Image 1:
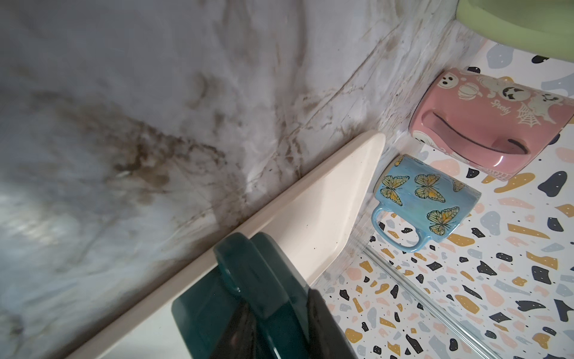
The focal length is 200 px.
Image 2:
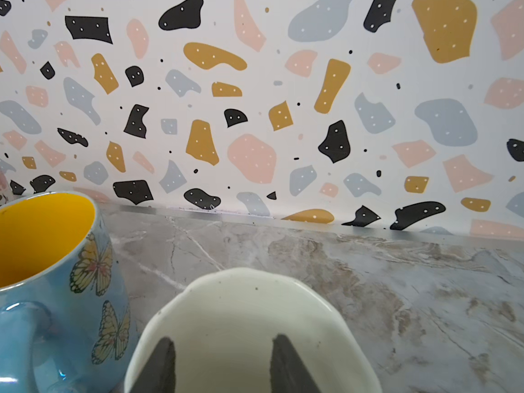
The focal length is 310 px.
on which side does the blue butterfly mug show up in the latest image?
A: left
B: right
A

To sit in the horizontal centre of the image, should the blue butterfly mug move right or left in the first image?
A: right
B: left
B

